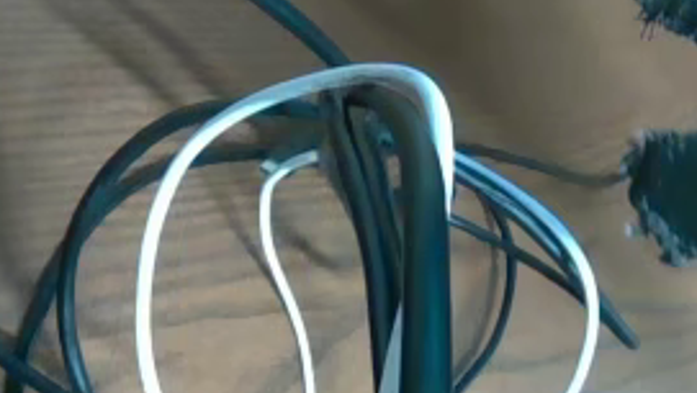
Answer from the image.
Which one is deeper in the image, pixel (9, 348) or pixel (114, 47)? Pixel (114, 47)
Tell me the distance from the camera to pixel (669, 37). Approx. 21.5 inches
distance camera pixel (286, 371) Approx. 11.5 inches
